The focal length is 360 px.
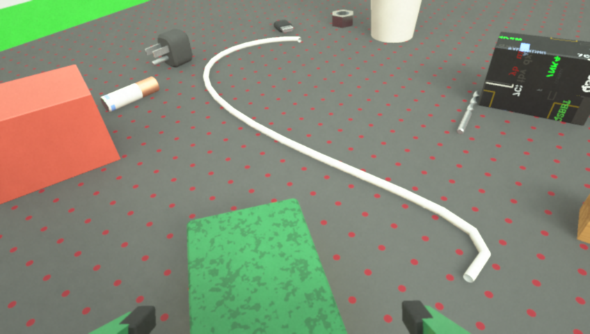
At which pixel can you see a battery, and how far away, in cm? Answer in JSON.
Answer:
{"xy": [129, 94], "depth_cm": 32.7}

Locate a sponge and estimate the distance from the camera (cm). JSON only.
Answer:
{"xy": [258, 274], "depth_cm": 15.2}

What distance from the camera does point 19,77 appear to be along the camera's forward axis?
393 millimetres

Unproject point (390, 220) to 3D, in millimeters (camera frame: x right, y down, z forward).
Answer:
(55, 31, 211)

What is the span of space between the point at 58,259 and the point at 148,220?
5.0 centimetres

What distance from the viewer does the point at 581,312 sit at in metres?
0.163

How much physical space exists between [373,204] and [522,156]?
0.114 m

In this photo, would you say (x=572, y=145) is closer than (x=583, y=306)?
No

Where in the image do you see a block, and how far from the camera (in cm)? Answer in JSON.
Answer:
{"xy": [49, 132], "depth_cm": 23.3}

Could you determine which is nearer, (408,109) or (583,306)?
(583,306)

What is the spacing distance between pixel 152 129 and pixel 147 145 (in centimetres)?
2.2

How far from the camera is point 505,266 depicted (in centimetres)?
18.3

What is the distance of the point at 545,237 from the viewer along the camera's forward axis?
0.642ft

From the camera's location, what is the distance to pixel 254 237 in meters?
0.167

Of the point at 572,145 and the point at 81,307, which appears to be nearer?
the point at 81,307

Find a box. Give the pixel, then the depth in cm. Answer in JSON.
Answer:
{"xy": [539, 78], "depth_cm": 26.7}

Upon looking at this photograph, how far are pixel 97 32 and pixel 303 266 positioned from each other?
492 millimetres

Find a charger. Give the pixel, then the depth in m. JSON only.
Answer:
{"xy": [172, 49], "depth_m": 0.373}

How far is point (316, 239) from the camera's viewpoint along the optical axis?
203 millimetres

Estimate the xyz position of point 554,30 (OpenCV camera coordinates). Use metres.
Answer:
(0.296, -0.155, 0.415)

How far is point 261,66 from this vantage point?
38.3 cm

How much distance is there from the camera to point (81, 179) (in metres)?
0.254

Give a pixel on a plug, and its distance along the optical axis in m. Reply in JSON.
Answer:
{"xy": [283, 26], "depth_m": 0.454}
